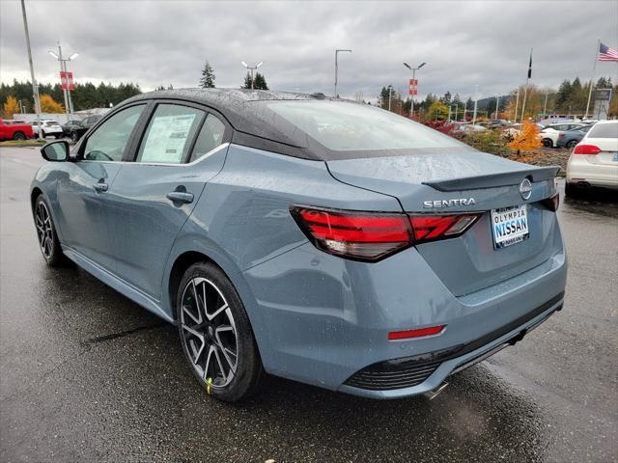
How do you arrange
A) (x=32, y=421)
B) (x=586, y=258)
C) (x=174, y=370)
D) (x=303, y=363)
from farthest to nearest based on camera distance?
(x=586, y=258), (x=174, y=370), (x=32, y=421), (x=303, y=363)

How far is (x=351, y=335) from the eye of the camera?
1.78 meters

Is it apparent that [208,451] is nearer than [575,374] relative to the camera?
Yes

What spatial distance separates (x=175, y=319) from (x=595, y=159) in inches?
315

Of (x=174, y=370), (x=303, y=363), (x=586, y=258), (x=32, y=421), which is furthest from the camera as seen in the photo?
(x=586, y=258)

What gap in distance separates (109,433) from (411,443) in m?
1.42

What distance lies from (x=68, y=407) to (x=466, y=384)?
7.06 ft

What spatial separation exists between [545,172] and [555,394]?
1231 millimetres

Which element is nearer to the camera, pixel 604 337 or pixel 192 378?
pixel 192 378

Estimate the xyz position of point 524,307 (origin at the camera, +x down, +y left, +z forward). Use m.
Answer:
(0.35, -0.99, 2.16)

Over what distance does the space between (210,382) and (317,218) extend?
1.21 meters

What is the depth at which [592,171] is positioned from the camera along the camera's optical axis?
26.7 ft

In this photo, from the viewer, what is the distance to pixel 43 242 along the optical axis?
4691 millimetres

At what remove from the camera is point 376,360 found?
1.78 metres

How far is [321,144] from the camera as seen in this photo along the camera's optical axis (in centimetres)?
218

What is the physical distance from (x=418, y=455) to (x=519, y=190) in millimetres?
1274

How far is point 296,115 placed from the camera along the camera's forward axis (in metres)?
2.50

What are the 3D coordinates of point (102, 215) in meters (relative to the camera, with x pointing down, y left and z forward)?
(-0.11, 1.42, 3.24)

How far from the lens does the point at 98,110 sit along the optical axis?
76500mm

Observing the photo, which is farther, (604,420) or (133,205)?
(133,205)

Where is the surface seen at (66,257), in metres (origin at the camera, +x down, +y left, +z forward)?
(0.24, 2.31, 4.48)

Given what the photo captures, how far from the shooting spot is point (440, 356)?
72.1 inches

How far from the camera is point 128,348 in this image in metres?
3.04
